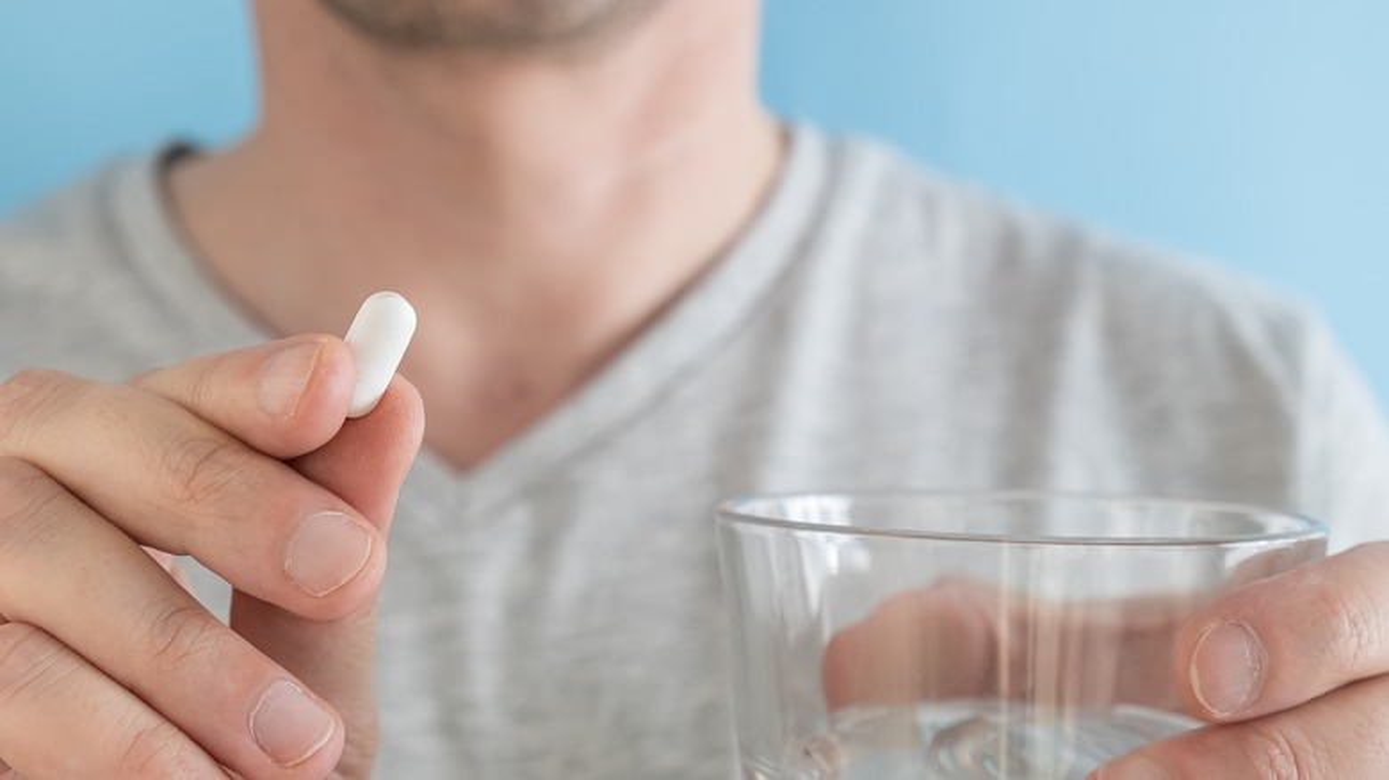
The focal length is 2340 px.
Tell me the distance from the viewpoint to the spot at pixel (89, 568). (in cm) 34.9
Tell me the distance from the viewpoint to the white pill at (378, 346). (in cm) 32.5
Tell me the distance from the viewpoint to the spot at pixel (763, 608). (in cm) 33.6
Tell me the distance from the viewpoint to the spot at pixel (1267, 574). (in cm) 32.8
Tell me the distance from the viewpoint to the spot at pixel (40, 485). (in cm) 36.1
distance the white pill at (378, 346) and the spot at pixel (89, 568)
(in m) 0.062
